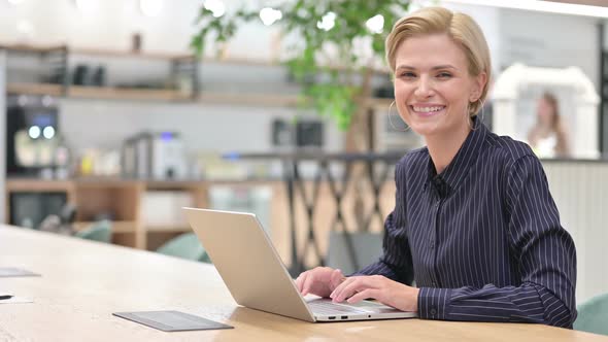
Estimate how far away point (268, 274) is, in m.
1.619
